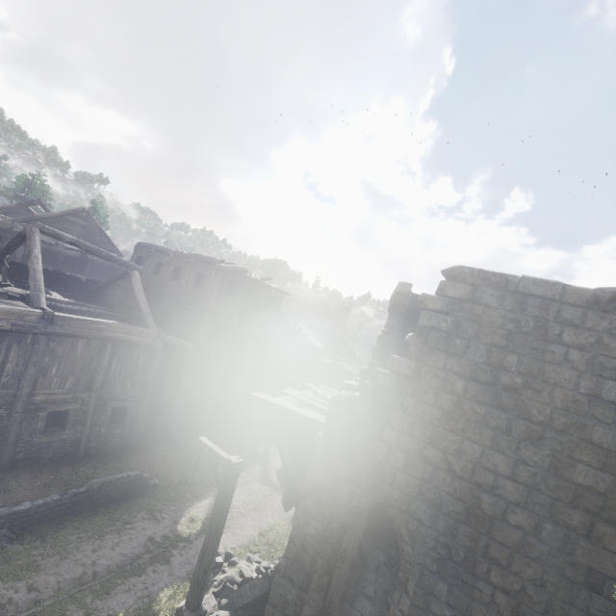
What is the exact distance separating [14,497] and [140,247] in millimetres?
16502

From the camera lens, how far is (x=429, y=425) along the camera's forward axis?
6.98m

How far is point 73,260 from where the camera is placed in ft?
89.4

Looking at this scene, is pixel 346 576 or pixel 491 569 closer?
pixel 491 569

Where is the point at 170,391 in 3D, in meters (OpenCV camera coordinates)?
(-9.39, 5.70, 21.09)

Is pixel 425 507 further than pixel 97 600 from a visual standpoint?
No

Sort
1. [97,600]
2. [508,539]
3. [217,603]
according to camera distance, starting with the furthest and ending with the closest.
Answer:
[217,603], [97,600], [508,539]

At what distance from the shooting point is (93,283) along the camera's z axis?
1900 centimetres

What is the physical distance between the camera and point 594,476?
5.70 metres

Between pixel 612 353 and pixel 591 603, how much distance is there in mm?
4470

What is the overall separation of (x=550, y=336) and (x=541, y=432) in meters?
1.94

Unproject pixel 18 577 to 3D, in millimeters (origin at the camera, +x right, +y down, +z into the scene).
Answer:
(-7149, 6650, 7613)

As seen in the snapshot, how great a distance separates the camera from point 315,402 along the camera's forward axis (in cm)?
1049

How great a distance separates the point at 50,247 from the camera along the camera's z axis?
2391cm

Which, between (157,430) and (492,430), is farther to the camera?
(157,430)

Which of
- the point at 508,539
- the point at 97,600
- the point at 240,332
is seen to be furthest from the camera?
the point at 240,332

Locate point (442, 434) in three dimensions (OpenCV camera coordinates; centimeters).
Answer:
(299, 282, 685)

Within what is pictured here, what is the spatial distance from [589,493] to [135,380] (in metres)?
16.1

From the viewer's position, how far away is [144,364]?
589 inches

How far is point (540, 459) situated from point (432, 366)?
259cm

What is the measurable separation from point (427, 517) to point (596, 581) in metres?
2.84

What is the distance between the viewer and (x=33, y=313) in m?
11.1

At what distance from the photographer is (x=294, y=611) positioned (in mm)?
7617
